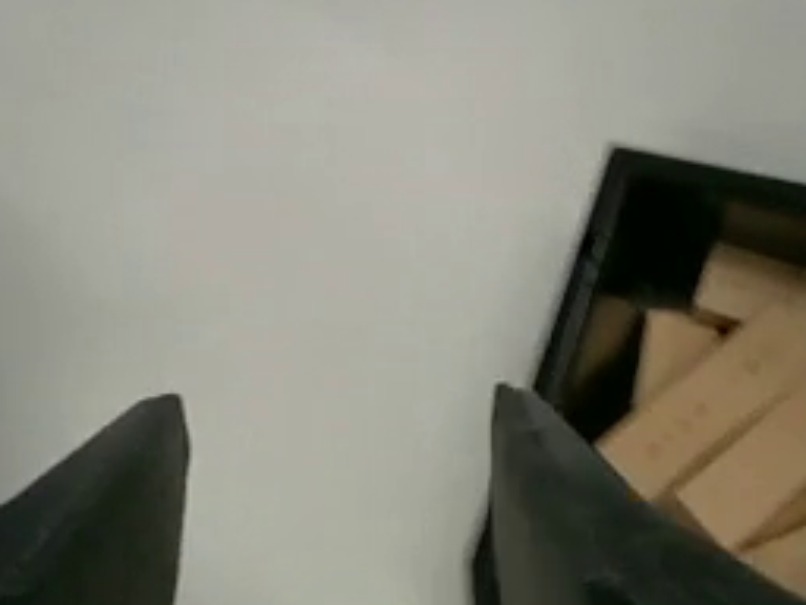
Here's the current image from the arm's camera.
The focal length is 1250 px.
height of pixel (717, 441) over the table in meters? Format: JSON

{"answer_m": 0.04}

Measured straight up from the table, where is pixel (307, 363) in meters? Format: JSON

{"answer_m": 0.00}

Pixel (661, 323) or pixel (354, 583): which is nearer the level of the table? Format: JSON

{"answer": "pixel (354, 583)"}

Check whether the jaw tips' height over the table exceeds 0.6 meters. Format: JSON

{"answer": false}

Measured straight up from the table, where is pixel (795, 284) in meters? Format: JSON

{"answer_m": 0.03}

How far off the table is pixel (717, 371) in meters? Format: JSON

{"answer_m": 0.04}

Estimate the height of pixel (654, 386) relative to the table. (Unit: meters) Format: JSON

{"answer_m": 0.03}

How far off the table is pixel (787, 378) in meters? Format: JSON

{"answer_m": 0.04}

